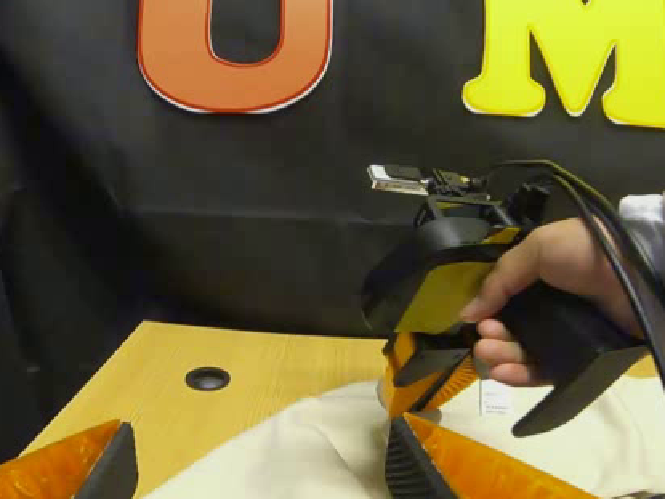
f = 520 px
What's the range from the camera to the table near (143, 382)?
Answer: I'd say 0.558m.
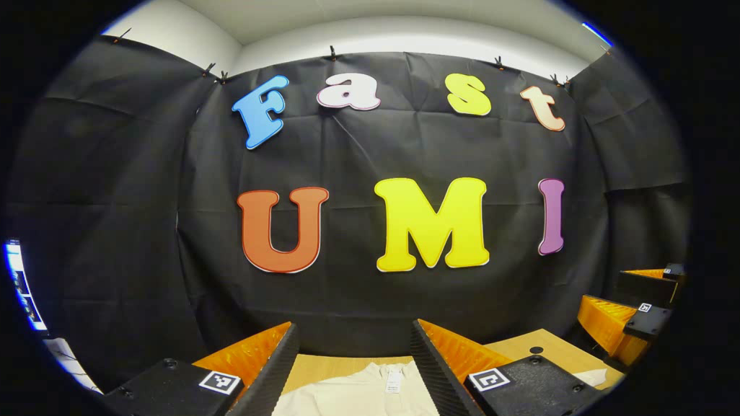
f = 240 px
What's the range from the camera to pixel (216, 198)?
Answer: I'd say 0.675m.
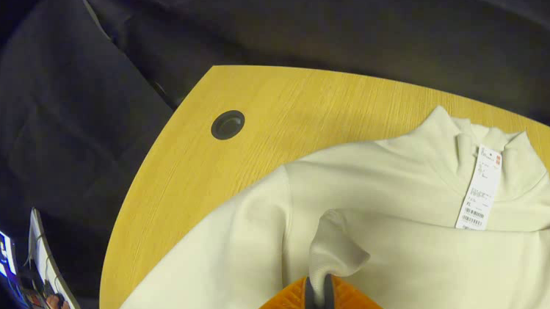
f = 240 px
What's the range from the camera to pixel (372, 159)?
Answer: I'd say 0.248m.
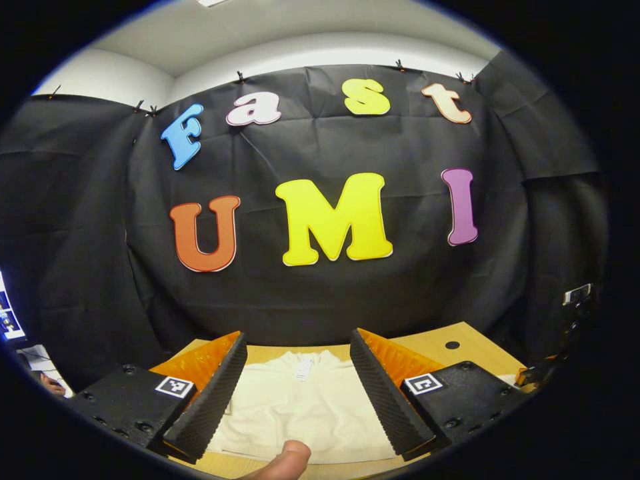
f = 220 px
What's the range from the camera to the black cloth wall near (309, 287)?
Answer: I'd say 0.653m.
